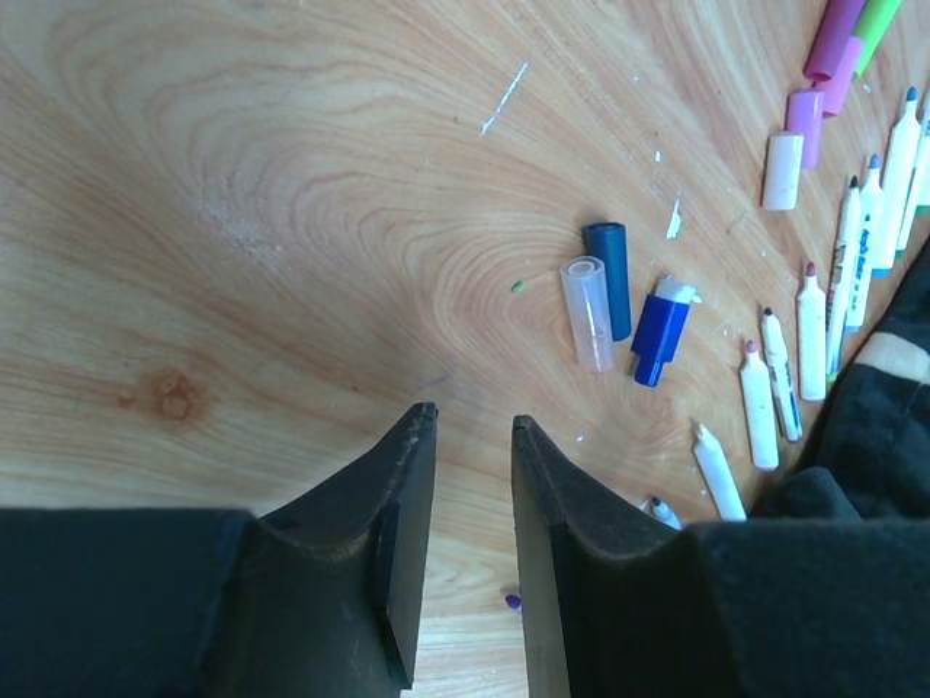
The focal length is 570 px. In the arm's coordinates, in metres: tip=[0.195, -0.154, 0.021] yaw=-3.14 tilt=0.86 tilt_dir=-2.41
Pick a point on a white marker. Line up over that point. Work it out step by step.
White marker: pixel (753, 374)
Spot straight below the gripper: (434, 404)
Error right in the image ≈ 0.190 m
Error up in the image ≈ -0.033 m, after correcting for the viewing angle (in raw pixels, the point is above the landing spot)
Image right, in the arm's axes = (cos(yaw), sin(yaw)) = (cos(-3.14), sin(-3.14)) = (-1.000, -0.002)
Image up, in the arm's axes = (-sin(yaw), cos(yaw)) = (0.002, -1.000)
Move = error right * image right + error up * image up = 0.190 * (-1.000, -0.002) + (-0.033) * (0.002, -1.000) = (-0.190, 0.033) m
Goal = tip + move = (0.195, -0.154) + (-0.190, 0.033) = (0.005, -0.121) m
Distance to move = sqrt((-0.190)^2 + 0.033^2) = 0.193 m
Lined up to begin with (within 0.02 m)? 0.193 >= 0.02, so no
